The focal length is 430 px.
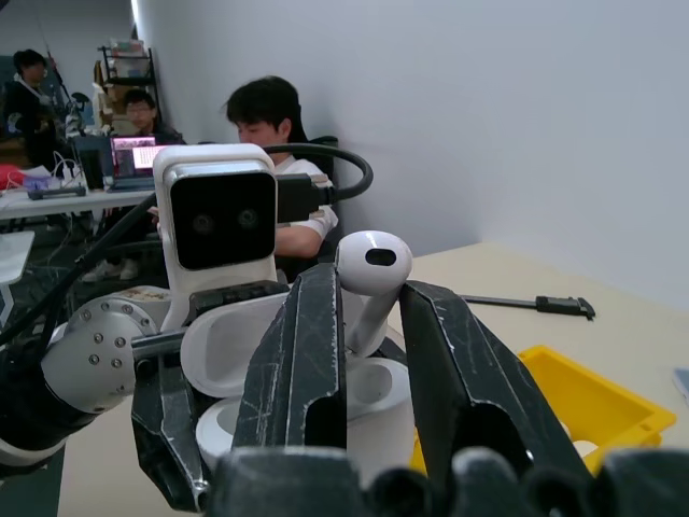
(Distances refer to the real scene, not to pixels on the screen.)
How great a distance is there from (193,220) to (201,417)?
74 millimetres

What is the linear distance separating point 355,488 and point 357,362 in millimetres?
77

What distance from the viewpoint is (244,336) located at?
137 millimetres

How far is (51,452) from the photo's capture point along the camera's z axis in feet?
0.831

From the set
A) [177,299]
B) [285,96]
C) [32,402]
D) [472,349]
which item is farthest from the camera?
[285,96]

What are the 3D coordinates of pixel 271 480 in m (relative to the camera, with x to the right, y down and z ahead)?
(-0.007, 0.024, 0.046)

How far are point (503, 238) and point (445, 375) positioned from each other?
33.23 inches

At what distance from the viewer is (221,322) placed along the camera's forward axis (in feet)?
0.438

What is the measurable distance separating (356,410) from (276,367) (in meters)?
0.053

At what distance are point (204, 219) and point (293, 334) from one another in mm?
103

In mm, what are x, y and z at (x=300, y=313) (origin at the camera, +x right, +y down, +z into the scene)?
(-7, 10, 73)

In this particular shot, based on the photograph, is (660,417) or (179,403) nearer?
(179,403)

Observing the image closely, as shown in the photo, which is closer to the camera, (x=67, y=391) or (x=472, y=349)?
(x=472, y=349)

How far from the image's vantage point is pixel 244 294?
0.168 metres

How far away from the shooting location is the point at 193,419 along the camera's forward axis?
0.365 feet

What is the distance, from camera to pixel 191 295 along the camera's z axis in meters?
0.171

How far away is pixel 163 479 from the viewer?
0.099 meters

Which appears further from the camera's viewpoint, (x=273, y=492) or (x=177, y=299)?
(x=177, y=299)

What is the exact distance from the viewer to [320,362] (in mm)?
62

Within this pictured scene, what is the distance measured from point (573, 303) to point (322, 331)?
635mm

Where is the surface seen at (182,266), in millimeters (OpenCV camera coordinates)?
(-60, 3, 163)

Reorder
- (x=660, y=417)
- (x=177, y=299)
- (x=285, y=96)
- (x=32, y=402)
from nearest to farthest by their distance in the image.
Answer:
1. (x=177, y=299)
2. (x=32, y=402)
3. (x=660, y=417)
4. (x=285, y=96)

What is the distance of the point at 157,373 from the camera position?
13.0 cm
